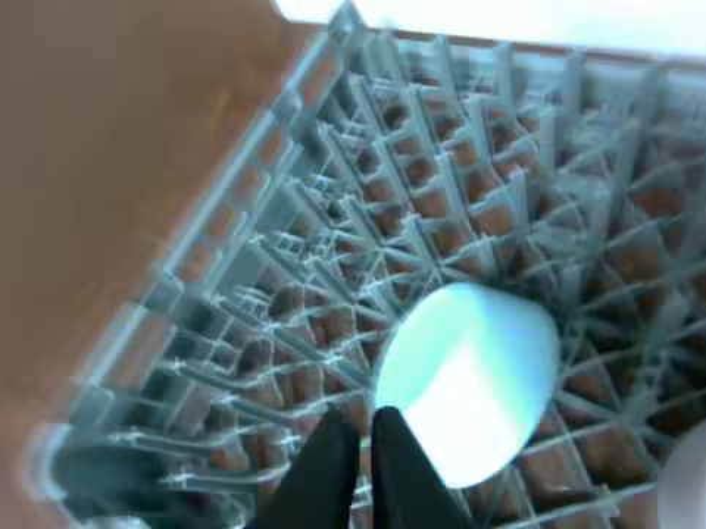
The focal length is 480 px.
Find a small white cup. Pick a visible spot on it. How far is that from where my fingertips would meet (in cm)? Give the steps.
Where the fingertips would meet: at (350, 434), depth ≈ 9.5 cm
Small white cup: at (466, 369), depth ≈ 24.8 cm
Ahead = object depth - fingertip depth = 24.8 - 9.5 = 15.3 cm
Right of the fingertips ≈ 5.9 cm
Down from the fingertips ≈ 2.1 cm
Straight-line distance = sqrt(ahead^2 + right^2 + down^2) = sqrt(15.3^2 + 5.9^2 + 2.1^2) = 16.5 cm
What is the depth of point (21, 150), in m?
0.44
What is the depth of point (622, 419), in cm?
28.9
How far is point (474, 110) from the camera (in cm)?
40.0
